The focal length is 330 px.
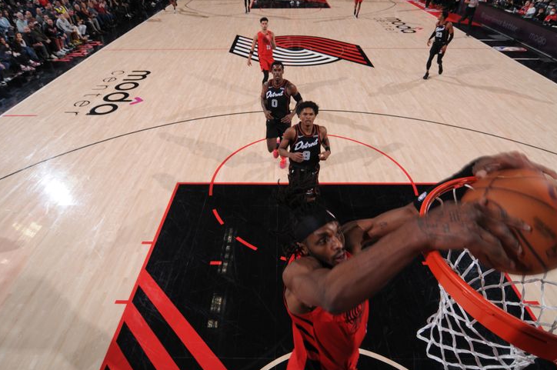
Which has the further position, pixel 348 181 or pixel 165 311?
pixel 348 181

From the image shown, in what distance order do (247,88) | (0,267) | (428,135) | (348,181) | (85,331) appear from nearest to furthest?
(85,331)
(0,267)
(348,181)
(428,135)
(247,88)

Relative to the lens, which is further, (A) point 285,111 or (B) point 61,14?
(B) point 61,14

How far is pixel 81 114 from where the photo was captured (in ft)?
26.1

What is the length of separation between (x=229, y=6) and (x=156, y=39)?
7513 millimetres

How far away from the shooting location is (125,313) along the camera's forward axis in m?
3.78

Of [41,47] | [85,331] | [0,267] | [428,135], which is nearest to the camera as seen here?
[85,331]

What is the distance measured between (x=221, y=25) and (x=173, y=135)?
10477 millimetres

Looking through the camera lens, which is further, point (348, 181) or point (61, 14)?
point (61, 14)

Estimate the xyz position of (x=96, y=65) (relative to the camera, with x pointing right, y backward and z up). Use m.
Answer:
(-5.95, -10.86, 3.92)

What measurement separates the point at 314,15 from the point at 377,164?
13443 millimetres

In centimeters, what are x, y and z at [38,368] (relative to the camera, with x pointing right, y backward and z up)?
(-246, -336, -187)

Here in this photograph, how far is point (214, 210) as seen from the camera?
16.8 feet

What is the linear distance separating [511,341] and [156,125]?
7.36 meters

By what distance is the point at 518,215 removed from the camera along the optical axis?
124 cm

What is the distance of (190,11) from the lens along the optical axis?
58.5 ft

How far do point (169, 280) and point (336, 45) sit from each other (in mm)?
11294

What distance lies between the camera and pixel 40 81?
385 inches

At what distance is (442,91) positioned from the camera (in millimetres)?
9096

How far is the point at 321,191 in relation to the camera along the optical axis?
17.9 ft

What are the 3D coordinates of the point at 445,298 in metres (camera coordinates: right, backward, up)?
(1.28, -2.53, -0.86)

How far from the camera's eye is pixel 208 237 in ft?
15.3

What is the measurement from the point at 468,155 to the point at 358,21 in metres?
12.0
